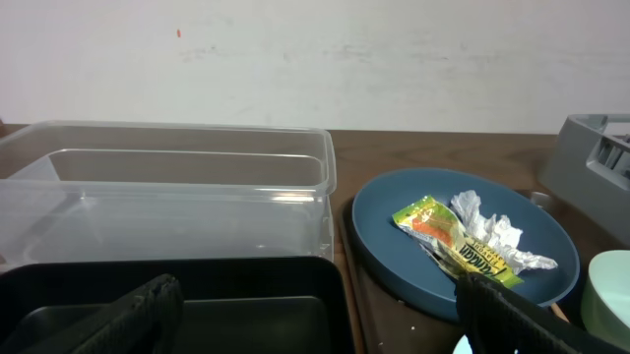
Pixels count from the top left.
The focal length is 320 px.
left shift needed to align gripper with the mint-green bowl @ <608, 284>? Nope.
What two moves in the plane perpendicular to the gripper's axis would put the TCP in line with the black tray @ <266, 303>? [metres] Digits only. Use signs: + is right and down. [-0.044, 0.147]
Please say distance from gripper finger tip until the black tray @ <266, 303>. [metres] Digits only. 0.201
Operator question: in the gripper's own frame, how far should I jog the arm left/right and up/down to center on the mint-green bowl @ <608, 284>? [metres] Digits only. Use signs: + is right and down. [0.261, 0.139]
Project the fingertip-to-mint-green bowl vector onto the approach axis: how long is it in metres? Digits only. 0.142
